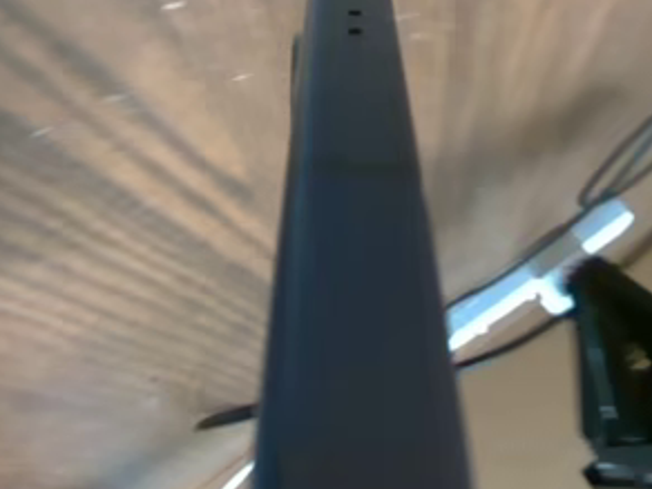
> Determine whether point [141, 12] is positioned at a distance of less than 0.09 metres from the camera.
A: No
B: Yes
A
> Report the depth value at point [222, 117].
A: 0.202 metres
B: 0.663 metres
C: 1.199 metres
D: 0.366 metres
A
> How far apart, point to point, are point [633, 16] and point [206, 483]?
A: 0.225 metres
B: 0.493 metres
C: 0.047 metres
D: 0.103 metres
B
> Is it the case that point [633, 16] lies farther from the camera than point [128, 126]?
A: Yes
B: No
A
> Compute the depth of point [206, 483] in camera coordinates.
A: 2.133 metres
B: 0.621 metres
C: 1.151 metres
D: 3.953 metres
B
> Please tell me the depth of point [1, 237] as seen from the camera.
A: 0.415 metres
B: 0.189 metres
B
